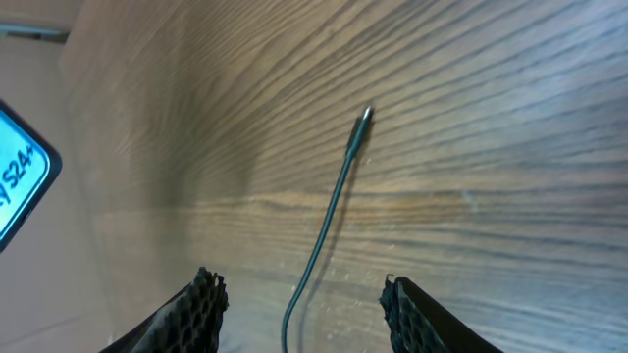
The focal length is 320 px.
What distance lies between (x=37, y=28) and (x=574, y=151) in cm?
100.8

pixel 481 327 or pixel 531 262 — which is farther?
pixel 481 327

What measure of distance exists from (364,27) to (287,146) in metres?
0.10

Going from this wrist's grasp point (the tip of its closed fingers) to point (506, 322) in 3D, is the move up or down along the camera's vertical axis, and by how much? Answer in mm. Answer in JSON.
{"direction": "down", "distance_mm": 41}

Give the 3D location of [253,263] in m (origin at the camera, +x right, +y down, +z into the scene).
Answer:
(-0.056, 0.087, 0.311)

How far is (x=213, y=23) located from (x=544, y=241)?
305mm

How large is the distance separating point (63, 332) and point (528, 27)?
37.24 inches

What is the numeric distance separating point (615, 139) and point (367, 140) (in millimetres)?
115

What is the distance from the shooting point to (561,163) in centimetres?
13.8

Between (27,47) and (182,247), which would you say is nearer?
(182,247)

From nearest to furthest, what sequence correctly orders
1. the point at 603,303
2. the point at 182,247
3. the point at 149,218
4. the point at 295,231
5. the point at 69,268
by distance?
the point at 603,303
the point at 295,231
the point at 182,247
the point at 149,218
the point at 69,268

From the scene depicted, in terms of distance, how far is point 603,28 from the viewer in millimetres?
123

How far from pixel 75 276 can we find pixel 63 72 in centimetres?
47.5

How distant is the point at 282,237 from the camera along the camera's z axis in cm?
27.5

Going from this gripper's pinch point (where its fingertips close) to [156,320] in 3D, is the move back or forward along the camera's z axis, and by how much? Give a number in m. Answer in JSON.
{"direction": "back", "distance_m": 0.031}

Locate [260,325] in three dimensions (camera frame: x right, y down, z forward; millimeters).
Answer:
(-51, 152, 320)

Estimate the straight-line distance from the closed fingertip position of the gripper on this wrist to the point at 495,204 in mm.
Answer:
114

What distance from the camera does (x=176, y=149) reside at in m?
0.39

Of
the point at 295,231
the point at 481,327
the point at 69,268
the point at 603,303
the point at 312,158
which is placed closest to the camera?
the point at 603,303

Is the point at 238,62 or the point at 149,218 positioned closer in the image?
the point at 238,62

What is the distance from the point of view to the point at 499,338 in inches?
6.53

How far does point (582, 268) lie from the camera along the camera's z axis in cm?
13.8

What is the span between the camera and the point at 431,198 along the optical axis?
0.18 metres

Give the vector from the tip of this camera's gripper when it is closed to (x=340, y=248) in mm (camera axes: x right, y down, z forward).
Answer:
(22, 19, 137)

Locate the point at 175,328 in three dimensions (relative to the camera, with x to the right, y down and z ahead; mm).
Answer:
(-27, 31, 63)

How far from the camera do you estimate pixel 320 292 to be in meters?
0.25

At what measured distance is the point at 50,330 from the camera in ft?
2.24
